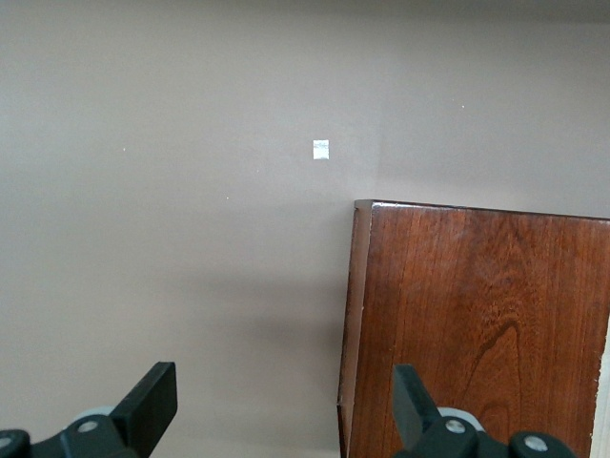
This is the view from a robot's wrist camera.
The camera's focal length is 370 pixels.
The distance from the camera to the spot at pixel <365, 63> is 22.3 inches.
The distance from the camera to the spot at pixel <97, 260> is 23.7 inches.
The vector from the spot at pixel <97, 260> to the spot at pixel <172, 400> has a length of 21.2 inches.
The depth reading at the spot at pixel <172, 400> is 5.8 inches.
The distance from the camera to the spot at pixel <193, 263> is 23.5 inches.
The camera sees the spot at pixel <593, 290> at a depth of 14.9 inches.
